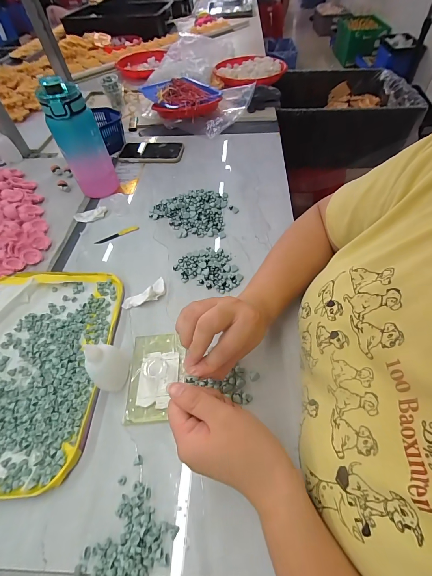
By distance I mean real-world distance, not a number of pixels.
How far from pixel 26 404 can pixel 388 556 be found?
0.38 metres

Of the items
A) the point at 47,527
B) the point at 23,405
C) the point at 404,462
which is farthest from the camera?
the point at 23,405

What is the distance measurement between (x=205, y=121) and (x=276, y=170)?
0.27m

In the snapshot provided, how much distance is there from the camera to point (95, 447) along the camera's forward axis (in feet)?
1.12

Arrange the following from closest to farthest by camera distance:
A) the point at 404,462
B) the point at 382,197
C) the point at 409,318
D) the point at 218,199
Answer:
the point at 404,462 < the point at 409,318 < the point at 382,197 < the point at 218,199

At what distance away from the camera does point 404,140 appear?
3.254ft

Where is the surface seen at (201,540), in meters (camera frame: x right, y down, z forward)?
(-0.012, 0.232, 0.293)

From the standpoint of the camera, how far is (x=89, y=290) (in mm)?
458

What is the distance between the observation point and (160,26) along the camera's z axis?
139.6cm

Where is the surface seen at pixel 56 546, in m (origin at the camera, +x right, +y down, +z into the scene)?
(-0.148, 0.238, 0.303)

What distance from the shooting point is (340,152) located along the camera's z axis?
103.4 cm

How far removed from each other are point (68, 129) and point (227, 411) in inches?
20.62

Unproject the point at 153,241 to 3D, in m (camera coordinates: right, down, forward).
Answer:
(-0.112, -0.092, 0.518)

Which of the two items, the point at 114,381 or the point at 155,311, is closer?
the point at 114,381

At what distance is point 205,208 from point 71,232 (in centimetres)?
26.2

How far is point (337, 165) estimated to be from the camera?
3.536 feet

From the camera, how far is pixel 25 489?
32.1 cm

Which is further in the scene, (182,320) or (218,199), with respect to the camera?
(218,199)

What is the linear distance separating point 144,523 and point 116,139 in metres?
0.76

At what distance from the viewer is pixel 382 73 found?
1104mm

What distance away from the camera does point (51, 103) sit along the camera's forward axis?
1.458 feet

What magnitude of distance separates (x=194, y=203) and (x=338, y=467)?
1.470 ft

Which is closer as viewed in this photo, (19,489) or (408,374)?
(408,374)
